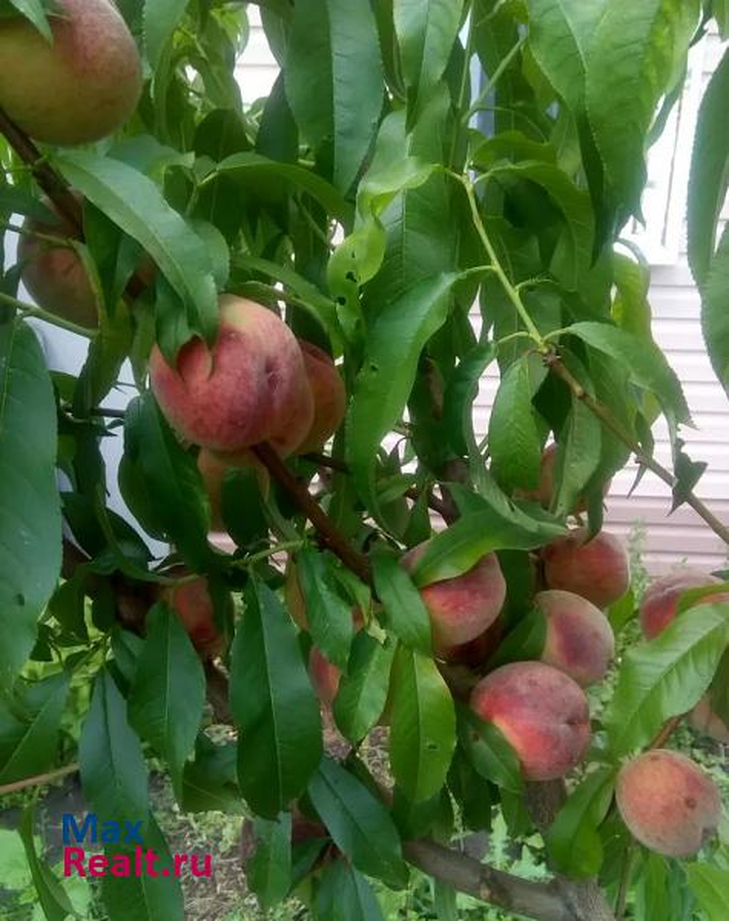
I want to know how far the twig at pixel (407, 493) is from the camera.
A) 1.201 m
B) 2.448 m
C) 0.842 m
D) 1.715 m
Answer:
C
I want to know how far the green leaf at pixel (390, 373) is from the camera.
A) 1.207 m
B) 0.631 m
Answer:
B
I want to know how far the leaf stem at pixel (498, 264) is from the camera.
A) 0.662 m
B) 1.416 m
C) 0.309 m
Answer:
A
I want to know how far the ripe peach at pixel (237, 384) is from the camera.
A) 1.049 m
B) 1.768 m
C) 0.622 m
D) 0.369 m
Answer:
C
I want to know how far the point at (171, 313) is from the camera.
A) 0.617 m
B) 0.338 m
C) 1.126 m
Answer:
A
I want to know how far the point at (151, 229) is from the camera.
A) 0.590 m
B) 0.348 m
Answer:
A
